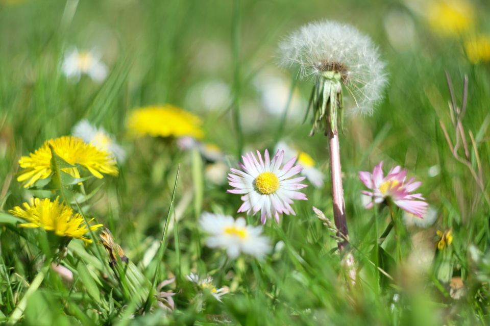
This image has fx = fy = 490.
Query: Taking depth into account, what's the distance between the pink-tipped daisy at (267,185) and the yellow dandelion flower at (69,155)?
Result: about 76 mm
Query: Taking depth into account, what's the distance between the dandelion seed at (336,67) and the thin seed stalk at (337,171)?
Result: about 36 mm
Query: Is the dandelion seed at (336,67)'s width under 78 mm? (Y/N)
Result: Y
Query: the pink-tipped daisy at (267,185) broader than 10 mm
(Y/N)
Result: Y
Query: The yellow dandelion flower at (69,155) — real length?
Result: about 35 mm
